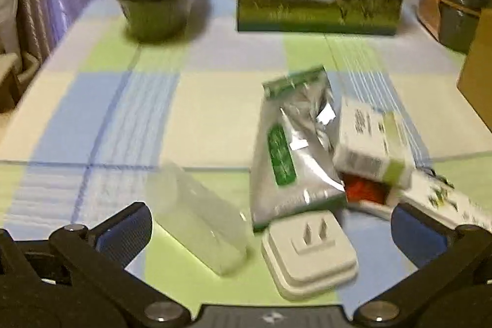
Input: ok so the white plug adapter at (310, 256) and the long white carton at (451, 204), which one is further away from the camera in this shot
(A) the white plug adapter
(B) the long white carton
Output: (B)
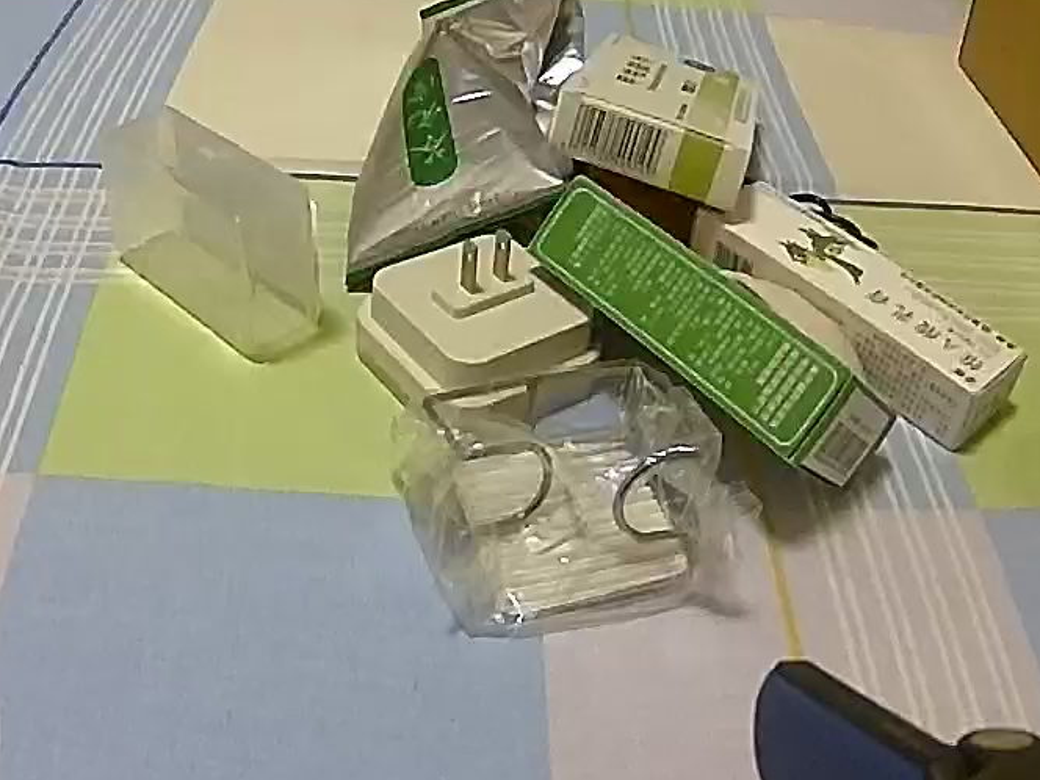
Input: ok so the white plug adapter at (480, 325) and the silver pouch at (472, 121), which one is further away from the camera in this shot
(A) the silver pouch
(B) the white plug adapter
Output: (A)
